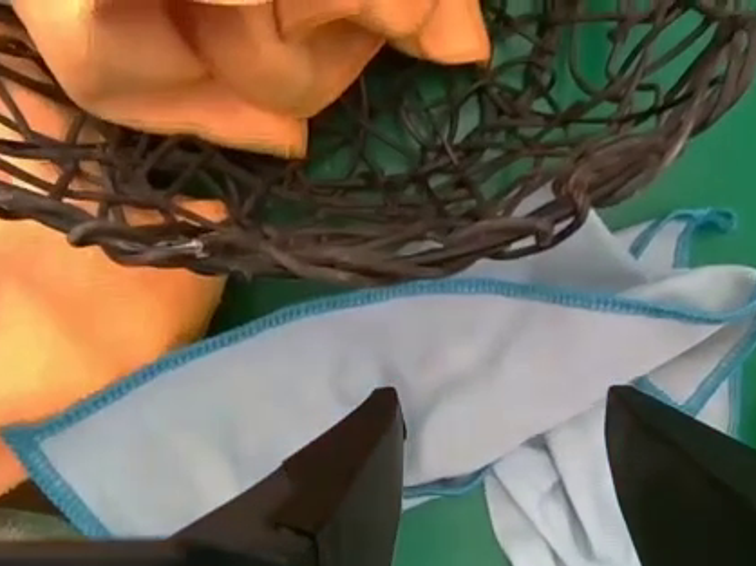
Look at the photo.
**Question:** to point at the bowl at (340, 172) how must the gripper move in left right and up down
A) left by 0.057 metres, up by 0.027 metres
B) right by 0.057 metres, down by 0.027 metres
C) left by 0.057 metres, down by 0.027 metres
D) right by 0.057 metres, up by 0.027 metres
**Answer:** A

**Question:** Find the distance between the flat blue cloth at (465, 369) and the camera.
A) 0.225 metres
B) 0.025 metres
C) 0.109 metres
D) 0.052 metres
**Answer:** A

**Question:** Depth estimate for the bowl at (340, 172), please.
A) 0.256 metres
B) 0.494 metres
**Answer:** A

**Question:** Sideways, where's the flat blue cloth at (465, 369) compared to the fingertips?
**Answer:** left by 0.003 metres

